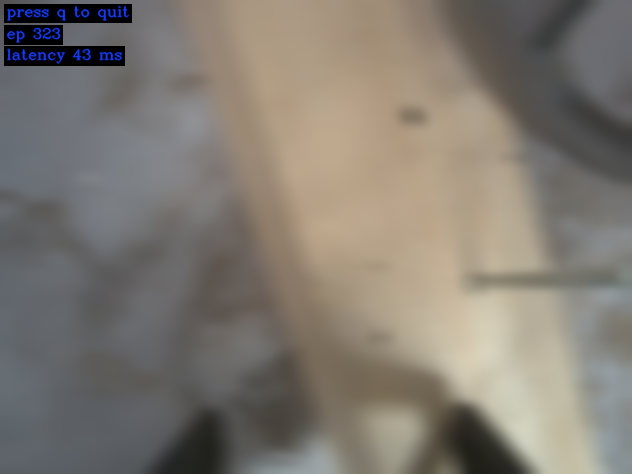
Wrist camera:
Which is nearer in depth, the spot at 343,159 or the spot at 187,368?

The spot at 343,159.

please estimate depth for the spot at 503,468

Approximately 7.0 cm.

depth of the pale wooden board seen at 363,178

Approximately 8.9 cm.

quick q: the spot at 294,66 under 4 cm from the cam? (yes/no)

No.

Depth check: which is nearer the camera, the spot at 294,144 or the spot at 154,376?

The spot at 294,144.

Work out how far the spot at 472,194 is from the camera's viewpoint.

Approximately 10.1 cm.

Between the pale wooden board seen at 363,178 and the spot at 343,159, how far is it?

Approximately 0.7 cm.

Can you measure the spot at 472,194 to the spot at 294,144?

Approximately 5.5 cm.

